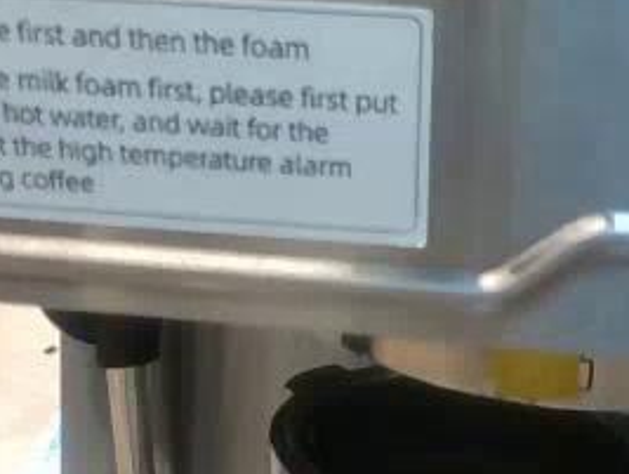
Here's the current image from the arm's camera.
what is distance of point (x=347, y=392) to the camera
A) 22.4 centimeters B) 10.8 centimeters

A) 22.4 centimeters

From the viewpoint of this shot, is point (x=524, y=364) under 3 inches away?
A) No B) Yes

A) No

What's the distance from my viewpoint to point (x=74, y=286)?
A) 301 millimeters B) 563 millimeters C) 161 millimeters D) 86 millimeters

C) 161 millimeters

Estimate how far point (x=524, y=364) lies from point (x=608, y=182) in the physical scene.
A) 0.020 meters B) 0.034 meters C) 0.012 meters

B) 0.034 meters

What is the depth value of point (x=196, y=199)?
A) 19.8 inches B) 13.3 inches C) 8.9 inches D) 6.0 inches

D) 6.0 inches

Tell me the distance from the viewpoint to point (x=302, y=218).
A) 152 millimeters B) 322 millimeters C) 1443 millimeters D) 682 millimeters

A) 152 millimeters

